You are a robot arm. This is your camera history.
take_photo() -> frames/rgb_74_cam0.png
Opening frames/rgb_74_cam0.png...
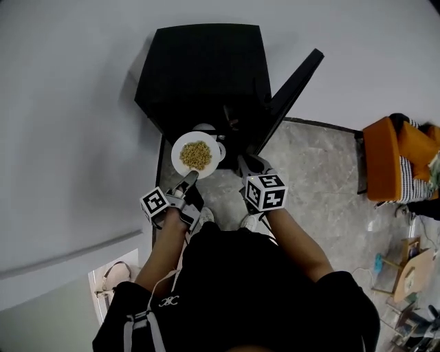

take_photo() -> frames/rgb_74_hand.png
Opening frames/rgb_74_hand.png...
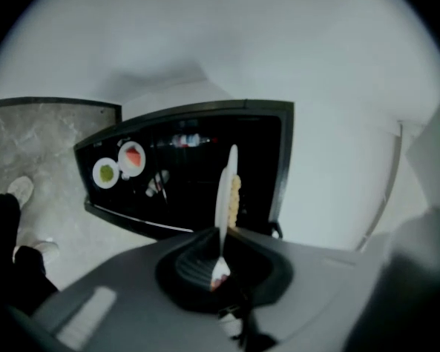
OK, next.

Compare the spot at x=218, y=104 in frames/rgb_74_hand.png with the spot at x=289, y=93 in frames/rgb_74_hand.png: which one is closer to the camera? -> the spot at x=218, y=104 in frames/rgb_74_hand.png
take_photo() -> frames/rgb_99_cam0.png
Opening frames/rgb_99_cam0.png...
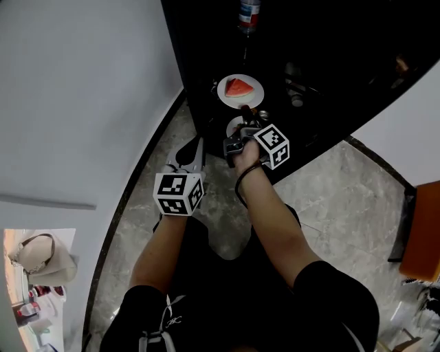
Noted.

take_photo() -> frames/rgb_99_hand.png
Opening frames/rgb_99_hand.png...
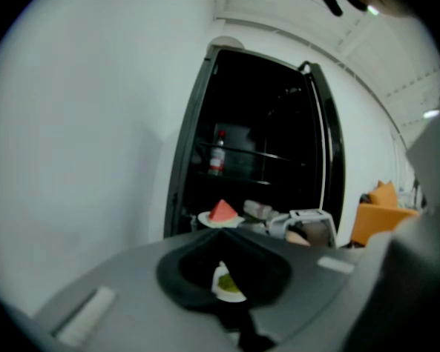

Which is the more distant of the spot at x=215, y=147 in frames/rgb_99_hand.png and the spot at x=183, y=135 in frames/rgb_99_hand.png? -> the spot at x=215, y=147 in frames/rgb_99_hand.png
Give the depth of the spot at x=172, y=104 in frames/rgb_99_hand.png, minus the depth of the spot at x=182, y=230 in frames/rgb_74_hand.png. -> 27.3 cm
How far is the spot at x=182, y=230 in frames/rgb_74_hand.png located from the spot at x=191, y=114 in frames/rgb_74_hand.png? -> roughly 34.3 cm
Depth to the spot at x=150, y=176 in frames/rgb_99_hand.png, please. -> roughly 54.3 cm
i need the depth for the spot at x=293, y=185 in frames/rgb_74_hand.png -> roughly 66.3 cm
